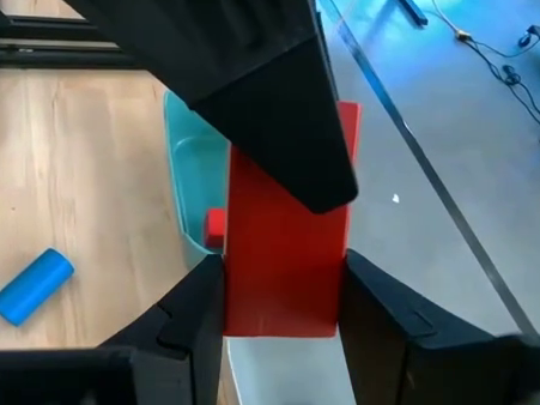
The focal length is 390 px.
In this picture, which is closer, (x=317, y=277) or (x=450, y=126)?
(x=317, y=277)

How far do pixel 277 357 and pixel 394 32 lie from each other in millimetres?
2778

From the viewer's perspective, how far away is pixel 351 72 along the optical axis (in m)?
2.250

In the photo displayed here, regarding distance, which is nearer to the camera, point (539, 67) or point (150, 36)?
point (150, 36)

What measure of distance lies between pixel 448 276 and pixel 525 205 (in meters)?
0.772

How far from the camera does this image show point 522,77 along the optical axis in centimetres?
287.8

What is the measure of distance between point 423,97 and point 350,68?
1.518 feet

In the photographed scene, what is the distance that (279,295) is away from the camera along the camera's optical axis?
95mm

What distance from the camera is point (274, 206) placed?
0.092 m

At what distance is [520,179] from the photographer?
2.199 meters

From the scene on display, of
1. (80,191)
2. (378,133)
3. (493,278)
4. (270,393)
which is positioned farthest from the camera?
(378,133)

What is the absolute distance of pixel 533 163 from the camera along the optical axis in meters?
2.327

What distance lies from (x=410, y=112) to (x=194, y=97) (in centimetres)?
232.2

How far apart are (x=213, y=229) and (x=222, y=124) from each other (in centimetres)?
29.9

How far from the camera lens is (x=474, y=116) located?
7.851 feet

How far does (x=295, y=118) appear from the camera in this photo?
0.253ft

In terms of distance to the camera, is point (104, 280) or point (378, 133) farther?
point (378, 133)

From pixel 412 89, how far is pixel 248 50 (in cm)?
250.7

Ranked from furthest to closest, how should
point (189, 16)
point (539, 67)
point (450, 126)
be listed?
point (539, 67)
point (450, 126)
point (189, 16)

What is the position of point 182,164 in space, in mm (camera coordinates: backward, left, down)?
(-437, 100, -43)

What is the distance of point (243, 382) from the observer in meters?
0.337

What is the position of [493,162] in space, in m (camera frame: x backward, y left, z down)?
(-2.201, -1.215, -0.219)

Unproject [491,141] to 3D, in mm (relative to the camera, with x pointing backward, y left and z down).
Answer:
(-2309, -1262, -347)
